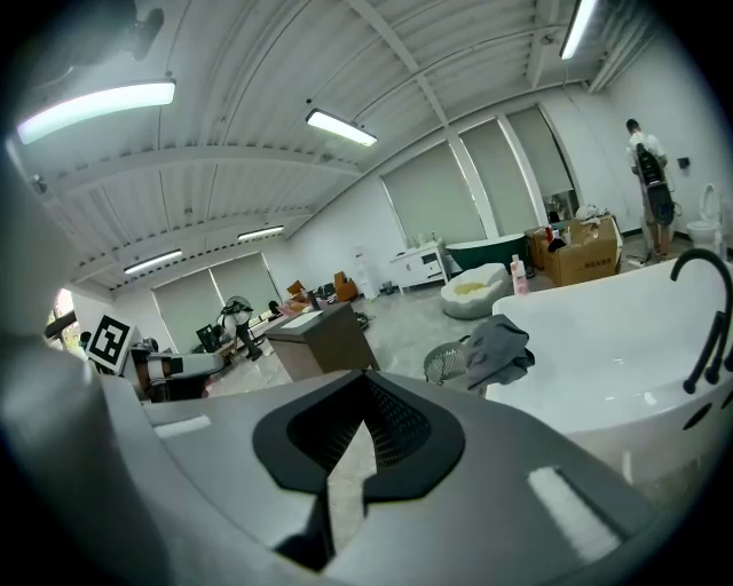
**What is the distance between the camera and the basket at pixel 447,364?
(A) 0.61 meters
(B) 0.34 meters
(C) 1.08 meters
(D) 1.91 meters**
(C)

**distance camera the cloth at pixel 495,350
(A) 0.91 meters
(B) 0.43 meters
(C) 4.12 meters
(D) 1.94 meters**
(B)

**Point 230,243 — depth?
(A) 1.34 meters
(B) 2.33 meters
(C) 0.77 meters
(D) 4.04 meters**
(D)

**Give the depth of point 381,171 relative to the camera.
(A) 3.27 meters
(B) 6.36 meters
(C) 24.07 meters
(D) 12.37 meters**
(A)

